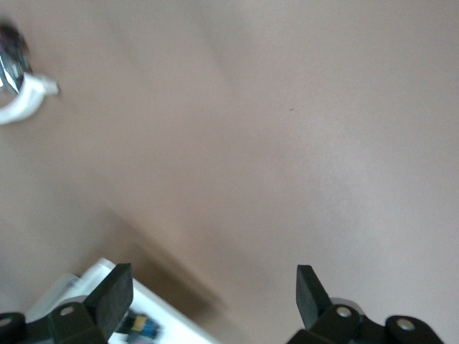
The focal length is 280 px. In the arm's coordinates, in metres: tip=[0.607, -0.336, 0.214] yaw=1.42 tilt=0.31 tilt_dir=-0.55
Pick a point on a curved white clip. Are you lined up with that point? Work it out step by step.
Curved white clip: at (37, 85)
Where the gripper would land: (244, 161)
Gap right in the image ≈ -0.261 m
Gap up in the image ≈ 0.101 m
Image right, in the arm's axes = (cos(yaw), sin(yaw)) = (cos(1.42), sin(1.42)) = (0.150, 0.989)
Image up, in the arm's axes = (-sin(yaw), cos(yaw)) = (-0.989, 0.150)
Move = gap right · image right + gap up · image up = -0.261 · (0.150, 0.989) + 0.101 · (-0.989, 0.150) = (-0.139, -0.243) m
New position = tip + move = (0.607, -0.336) + (-0.139, -0.243) = (0.468, -0.579) m
Distance to move = √((-0.139)² + (-0.243)²) = 0.280 m
Lined up (within 0.02 m)? 0.280 ≥ 0.02, so no
